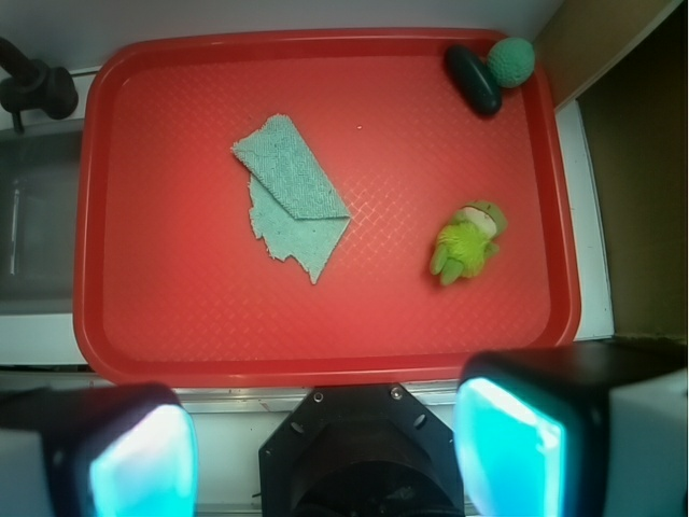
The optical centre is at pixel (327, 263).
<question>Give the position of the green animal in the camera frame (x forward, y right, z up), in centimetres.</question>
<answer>28.0, 11.0, 1.7</answer>
